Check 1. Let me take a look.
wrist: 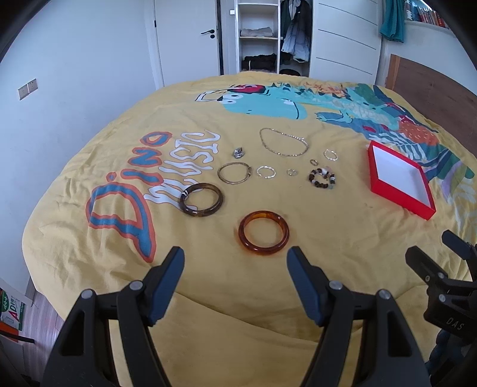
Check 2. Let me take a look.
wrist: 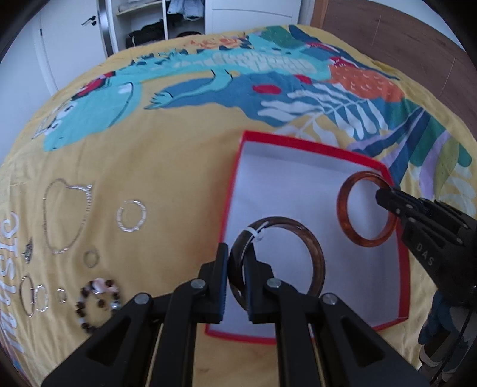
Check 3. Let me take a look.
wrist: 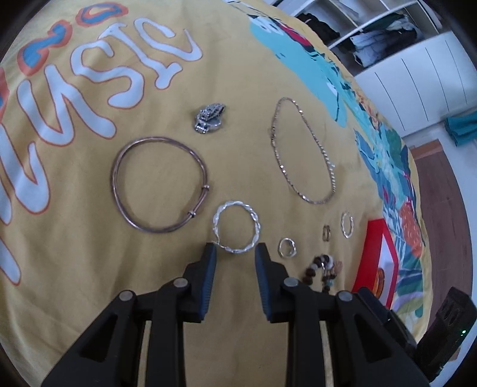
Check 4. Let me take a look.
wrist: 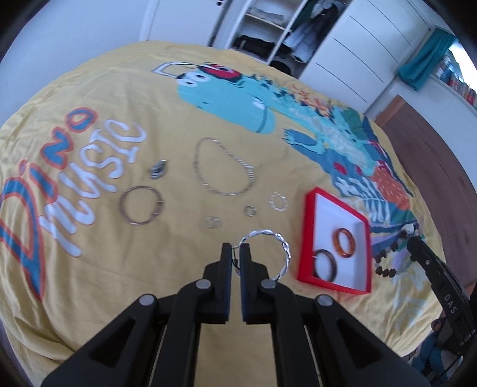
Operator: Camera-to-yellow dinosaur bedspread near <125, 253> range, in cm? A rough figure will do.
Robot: 21cm
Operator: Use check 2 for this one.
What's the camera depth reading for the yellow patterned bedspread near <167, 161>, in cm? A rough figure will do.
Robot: 22cm
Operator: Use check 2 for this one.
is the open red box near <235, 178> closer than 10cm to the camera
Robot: nope
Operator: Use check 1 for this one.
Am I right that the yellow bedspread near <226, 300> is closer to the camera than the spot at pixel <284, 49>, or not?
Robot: yep
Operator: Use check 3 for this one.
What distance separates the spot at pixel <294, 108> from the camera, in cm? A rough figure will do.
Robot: 22cm
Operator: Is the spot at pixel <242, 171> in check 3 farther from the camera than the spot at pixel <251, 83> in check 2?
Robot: nope
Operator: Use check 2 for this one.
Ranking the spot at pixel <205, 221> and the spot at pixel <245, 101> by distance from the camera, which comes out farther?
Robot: the spot at pixel <245, 101>
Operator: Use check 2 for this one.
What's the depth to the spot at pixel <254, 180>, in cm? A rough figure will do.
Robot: 21cm
